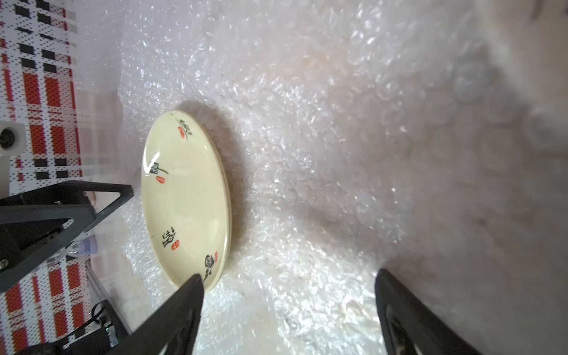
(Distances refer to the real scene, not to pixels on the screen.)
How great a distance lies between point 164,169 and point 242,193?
0.12 metres

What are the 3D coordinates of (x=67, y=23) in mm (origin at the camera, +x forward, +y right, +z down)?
(459, -503, -326)

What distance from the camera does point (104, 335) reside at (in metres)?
0.38

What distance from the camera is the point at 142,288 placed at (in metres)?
0.28

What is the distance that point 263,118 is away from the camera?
0.13 m

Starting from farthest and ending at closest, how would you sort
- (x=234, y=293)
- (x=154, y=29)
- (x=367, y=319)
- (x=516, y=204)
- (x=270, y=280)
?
1. (x=154, y=29)
2. (x=234, y=293)
3. (x=270, y=280)
4. (x=367, y=319)
5. (x=516, y=204)

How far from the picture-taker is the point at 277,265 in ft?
0.44

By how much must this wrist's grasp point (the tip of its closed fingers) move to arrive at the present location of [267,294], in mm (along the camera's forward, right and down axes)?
(46, -13, 29)

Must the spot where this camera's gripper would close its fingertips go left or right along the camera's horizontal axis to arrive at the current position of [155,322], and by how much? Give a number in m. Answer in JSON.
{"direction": "left", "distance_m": 0.043}

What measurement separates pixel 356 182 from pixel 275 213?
0.186 feet

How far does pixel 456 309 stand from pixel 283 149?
106 millimetres

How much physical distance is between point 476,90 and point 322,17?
0.08 metres

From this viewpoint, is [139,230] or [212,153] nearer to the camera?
[212,153]

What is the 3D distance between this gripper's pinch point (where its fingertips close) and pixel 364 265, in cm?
4.1

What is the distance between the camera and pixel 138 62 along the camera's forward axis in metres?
0.24

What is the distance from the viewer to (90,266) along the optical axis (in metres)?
0.52

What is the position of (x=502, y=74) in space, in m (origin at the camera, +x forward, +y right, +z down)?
(0.069, 0.076, -0.033)

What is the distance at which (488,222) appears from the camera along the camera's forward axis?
0.243 ft

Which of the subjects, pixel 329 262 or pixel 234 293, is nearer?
pixel 329 262

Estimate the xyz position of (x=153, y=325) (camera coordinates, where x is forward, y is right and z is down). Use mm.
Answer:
(64, -42, 45)

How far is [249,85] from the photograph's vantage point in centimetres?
13.6

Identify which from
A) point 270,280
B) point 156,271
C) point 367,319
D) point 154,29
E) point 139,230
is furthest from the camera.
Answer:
point 139,230

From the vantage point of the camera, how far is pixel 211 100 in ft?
0.53

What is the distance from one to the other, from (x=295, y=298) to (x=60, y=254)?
24.76 inches

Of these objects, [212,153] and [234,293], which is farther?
[234,293]

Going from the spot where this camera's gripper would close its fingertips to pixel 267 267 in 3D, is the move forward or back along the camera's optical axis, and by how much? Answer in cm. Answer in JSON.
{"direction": "forward", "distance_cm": 4.5}

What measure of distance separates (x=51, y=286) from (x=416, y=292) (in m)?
0.85
